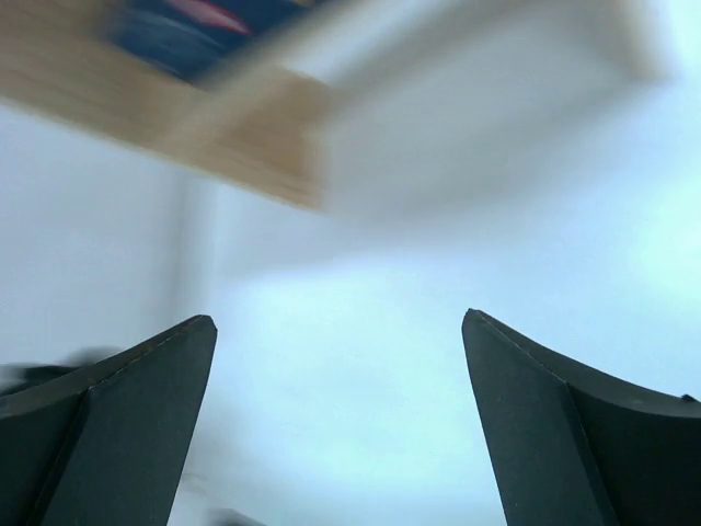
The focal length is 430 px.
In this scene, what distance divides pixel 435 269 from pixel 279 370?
0.217 meters

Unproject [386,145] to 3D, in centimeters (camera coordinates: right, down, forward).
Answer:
(3.4, -12.2, 43.7)

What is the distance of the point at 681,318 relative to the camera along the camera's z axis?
278 mm

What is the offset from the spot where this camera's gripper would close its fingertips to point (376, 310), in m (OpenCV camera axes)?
(0.028, 0.024, 0.271)

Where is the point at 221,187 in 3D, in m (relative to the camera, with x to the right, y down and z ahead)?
(-0.179, -0.107, 0.592)

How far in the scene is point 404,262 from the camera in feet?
1.338

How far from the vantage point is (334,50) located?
1.638 ft

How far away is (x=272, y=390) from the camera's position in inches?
19.29

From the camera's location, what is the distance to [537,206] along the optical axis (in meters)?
0.342

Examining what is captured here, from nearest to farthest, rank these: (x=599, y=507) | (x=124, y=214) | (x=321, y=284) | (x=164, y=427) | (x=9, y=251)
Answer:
(x=599, y=507), (x=164, y=427), (x=321, y=284), (x=9, y=251), (x=124, y=214)

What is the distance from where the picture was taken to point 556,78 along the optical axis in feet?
1.130

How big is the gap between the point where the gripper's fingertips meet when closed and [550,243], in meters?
0.244

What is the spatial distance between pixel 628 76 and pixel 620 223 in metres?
0.110

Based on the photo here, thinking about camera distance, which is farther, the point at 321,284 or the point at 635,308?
the point at 321,284

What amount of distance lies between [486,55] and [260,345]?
0.384 m

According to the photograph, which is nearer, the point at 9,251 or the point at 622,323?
the point at 622,323

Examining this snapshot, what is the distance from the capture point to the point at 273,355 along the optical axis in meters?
0.495

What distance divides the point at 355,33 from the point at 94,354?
0.649 m

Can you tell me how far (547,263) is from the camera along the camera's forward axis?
332 mm

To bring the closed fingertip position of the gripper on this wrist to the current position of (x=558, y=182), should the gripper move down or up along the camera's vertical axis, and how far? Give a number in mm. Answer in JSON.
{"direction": "up", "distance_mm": 84}

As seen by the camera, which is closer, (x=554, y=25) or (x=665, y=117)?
(x=665, y=117)

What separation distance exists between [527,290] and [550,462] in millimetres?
272

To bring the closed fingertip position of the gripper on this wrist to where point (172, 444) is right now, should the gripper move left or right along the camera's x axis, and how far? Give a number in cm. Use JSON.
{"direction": "left", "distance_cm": 4.3}

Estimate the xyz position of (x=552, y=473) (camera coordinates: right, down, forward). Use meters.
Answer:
(0.039, 0.041, 0.084)

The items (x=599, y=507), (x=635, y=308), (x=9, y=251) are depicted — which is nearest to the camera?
(x=599, y=507)

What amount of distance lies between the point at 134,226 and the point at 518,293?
64.0 cm

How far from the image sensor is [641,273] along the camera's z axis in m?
0.294
